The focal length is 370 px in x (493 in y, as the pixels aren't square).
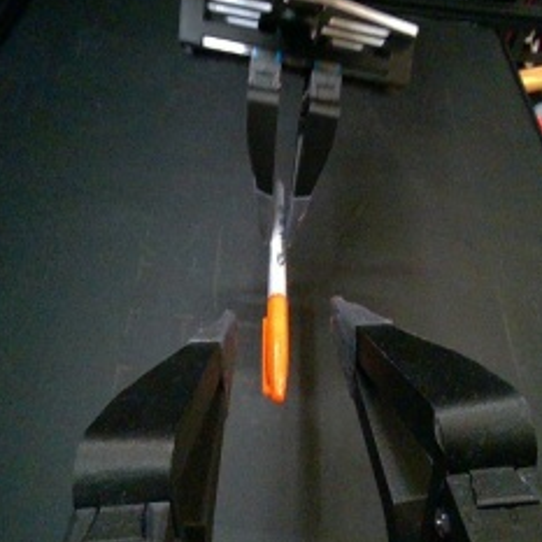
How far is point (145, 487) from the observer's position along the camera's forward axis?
0.200ft

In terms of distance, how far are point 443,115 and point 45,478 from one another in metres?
0.525

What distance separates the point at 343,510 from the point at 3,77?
552 mm

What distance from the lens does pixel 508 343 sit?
1.122ft

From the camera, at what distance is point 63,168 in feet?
1.342

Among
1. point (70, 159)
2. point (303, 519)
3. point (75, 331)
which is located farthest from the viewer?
point (70, 159)

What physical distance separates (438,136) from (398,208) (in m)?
0.117

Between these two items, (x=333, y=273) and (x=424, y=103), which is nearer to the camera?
(x=333, y=273)

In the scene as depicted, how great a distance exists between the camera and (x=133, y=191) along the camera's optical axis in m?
0.399

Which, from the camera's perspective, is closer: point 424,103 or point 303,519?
point 303,519

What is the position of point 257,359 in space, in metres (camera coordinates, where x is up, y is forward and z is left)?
(-0.059, 0.326, 0.012)

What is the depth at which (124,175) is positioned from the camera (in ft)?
1.339

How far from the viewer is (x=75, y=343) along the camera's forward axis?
1.065 ft

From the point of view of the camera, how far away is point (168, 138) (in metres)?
0.435

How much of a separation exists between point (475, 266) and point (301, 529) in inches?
10.42

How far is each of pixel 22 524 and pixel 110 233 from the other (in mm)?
199

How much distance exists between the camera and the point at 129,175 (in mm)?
408

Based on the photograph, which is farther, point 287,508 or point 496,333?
point 496,333

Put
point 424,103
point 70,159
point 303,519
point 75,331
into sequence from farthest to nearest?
1. point 424,103
2. point 70,159
3. point 75,331
4. point 303,519

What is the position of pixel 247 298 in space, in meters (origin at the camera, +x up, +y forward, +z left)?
(-0.020, 0.350, 0.022)

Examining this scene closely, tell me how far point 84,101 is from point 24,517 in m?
0.356

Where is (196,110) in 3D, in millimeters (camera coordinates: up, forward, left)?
(151, 457, 94)

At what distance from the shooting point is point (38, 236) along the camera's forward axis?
371 millimetres
